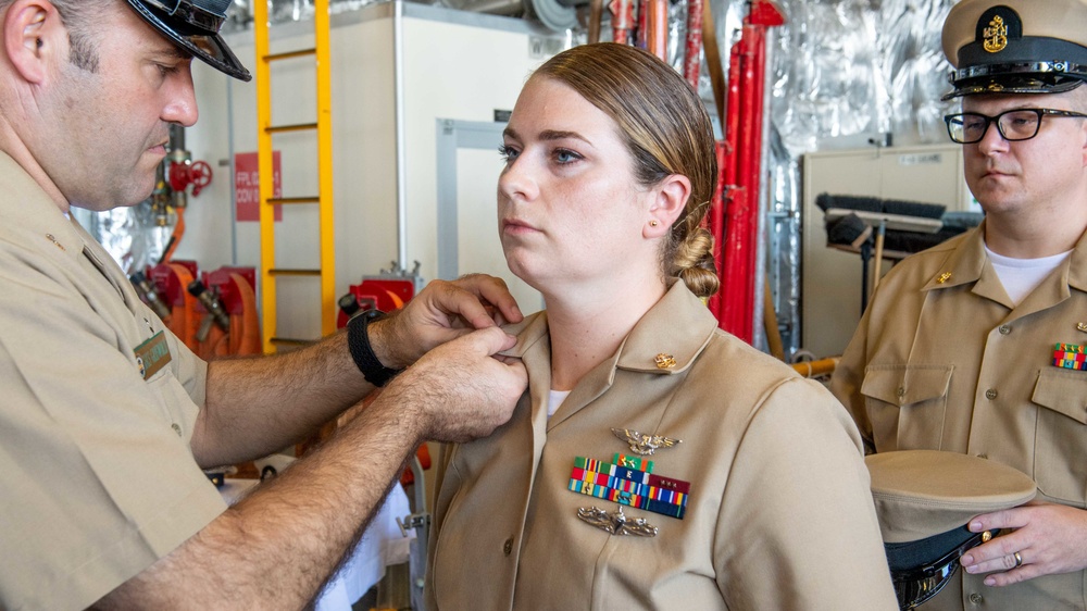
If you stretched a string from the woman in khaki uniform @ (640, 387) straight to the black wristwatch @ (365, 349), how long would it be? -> Around 0.35 meters.
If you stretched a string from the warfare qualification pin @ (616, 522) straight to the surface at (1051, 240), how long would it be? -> Around 0.61 meters.
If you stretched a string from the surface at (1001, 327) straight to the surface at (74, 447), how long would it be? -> Around 0.94 meters.
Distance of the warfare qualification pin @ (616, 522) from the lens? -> Around 1.12 meters.
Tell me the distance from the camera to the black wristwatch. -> Around 1.40 meters.
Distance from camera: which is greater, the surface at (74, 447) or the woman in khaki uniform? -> The woman in khaki uniform.
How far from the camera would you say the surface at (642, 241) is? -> Around 1.23 meters.
